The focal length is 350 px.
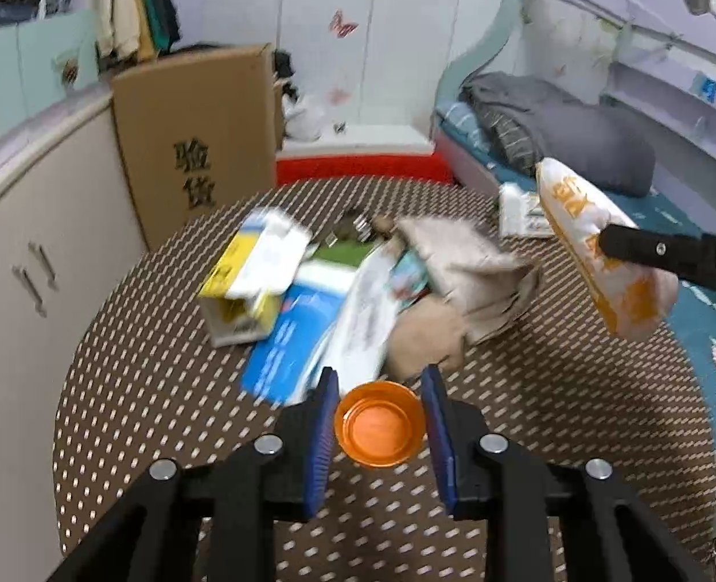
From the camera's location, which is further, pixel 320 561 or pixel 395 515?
pixel 395 515

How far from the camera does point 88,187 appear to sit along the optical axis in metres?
0.65

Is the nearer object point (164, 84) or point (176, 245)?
point (176, 245)

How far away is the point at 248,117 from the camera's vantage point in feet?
2.73

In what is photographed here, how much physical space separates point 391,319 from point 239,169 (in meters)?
0.87

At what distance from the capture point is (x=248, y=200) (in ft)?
1.26

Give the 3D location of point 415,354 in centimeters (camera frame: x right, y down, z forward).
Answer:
(3.7, 4.2, 22.5)

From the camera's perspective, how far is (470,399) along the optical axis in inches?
8.60

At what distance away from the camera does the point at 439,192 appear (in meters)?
0.42

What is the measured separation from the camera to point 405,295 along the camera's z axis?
0.26 metres

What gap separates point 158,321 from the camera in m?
0.25

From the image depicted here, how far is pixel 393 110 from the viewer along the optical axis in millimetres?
1562

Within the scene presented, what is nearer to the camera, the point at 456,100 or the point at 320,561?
the point at 320,561

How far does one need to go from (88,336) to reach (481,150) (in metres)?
1.45

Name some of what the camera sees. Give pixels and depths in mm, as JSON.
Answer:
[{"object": "dotted mat", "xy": [374, 553], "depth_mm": 147}, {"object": "cardboard box", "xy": [195, 135], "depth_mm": 819}]

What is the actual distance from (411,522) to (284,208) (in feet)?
1.06

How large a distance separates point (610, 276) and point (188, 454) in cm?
26.0

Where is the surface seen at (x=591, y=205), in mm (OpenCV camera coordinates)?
(127, -47, 159)
